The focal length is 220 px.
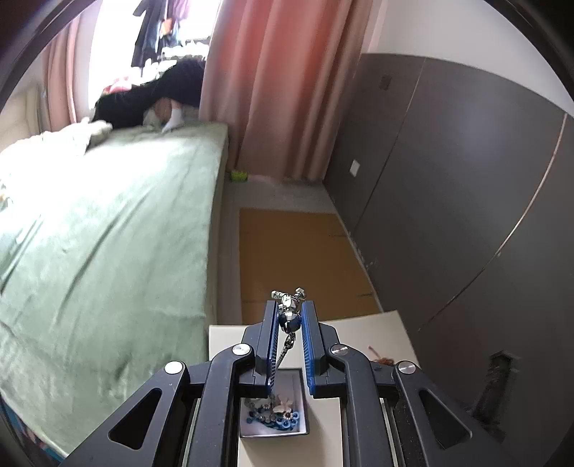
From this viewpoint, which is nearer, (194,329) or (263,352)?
(263,352)

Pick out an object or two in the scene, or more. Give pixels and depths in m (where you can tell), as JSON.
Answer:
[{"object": "metal chain necklace", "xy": [289, 311]}, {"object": "green bed", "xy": [108, 234], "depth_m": 0.468}, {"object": "small open dark jewelry box", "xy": [274, 413], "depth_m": 0.284}]

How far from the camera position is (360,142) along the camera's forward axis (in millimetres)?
1221

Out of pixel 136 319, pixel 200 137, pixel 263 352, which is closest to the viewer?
pixel 263 352

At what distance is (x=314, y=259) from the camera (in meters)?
1.178

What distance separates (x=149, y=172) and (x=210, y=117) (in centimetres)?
77.8

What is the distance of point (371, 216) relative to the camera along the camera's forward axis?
3.783ft

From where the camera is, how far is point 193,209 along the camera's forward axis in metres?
0.617

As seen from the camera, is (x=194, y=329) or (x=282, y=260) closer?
(x=194, y=329)

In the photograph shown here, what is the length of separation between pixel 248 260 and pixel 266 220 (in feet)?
1.117

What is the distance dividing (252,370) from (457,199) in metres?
0.853

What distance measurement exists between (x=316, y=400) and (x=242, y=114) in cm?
154.2

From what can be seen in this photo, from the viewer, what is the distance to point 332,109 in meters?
1.280

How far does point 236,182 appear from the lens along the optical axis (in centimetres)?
157.0

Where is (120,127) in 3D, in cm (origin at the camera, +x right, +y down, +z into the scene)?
(-120.1, -87.3, 105.2)

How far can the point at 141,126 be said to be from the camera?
1099 millimetres

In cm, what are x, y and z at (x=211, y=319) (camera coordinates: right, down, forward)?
(-17.3, 15.7, 45.6)

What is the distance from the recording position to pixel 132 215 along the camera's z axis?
0.540 m
